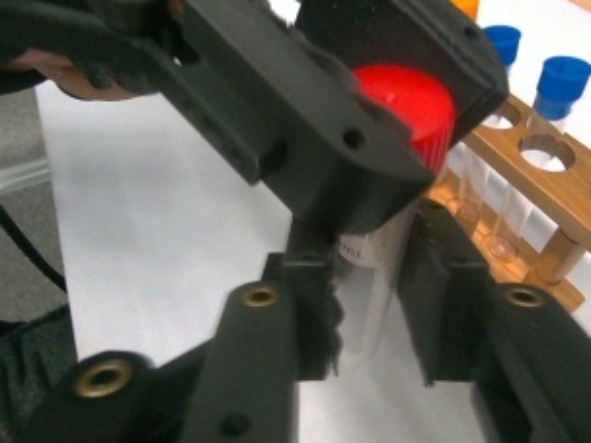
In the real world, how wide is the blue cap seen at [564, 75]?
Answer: 14 millimeters.
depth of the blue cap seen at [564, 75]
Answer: 150 millimeters.
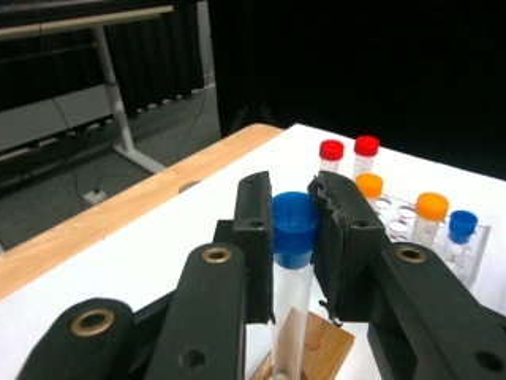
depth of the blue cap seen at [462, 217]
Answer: 230 millimeters.
